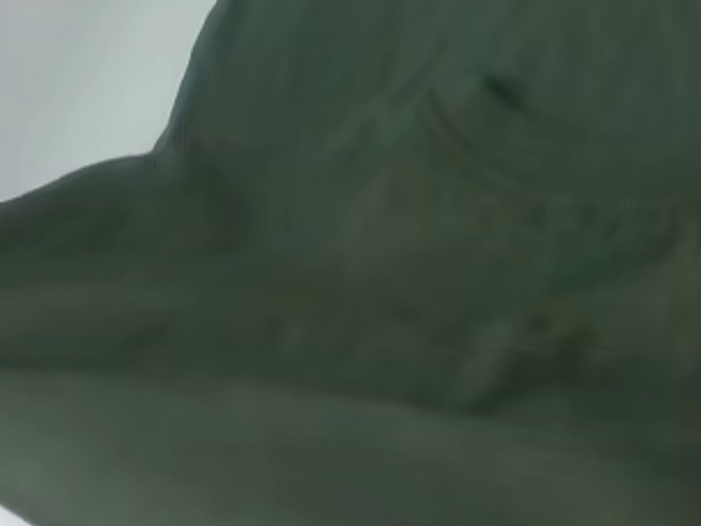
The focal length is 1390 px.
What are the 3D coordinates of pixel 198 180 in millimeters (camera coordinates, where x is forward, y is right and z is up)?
(591, -65, 35)

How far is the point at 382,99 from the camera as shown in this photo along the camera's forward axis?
1.792 feet

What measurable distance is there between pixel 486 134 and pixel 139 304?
0.476 ft

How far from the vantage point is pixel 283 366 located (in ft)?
1.592

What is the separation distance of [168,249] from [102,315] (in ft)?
0.149

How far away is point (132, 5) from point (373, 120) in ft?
0.929

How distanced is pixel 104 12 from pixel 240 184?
0.880 feet

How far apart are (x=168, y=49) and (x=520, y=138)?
299mm

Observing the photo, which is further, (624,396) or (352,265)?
(352,265)

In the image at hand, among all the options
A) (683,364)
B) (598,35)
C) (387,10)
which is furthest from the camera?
(387,10)

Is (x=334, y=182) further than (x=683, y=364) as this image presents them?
Yes

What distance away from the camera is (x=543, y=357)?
0.429 m

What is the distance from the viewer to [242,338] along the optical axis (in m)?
0.502

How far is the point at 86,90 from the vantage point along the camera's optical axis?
0.779m

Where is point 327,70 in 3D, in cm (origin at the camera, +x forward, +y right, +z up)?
(58.1, -1.0, 8.1)

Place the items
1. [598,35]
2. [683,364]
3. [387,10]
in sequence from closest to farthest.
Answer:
1. [683,364]
2. [598,35]
3. [387,10]

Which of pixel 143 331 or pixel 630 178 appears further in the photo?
pixel 143 331

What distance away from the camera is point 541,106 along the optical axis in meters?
0.482

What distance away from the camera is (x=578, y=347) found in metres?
0.424

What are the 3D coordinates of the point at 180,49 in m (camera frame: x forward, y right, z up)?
(0.716, -0.088, 0.111)

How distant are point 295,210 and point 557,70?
123 mm

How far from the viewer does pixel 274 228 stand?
0.548 metres

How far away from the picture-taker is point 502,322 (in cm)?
44.8
